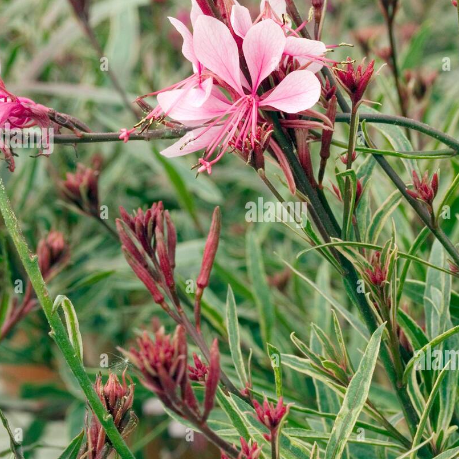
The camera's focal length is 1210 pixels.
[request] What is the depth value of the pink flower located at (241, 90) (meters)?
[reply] 0.27 m.
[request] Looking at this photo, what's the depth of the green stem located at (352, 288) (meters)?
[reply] 0.29 m.
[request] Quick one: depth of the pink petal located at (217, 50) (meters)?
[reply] 0.27 m.
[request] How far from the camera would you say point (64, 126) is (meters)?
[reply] 0.28 m.
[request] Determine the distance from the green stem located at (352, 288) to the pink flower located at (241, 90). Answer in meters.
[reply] 0.06 m.
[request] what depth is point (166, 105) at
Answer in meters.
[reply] 0.27 m.
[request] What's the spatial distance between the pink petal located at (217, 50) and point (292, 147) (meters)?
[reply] 0.03 m.
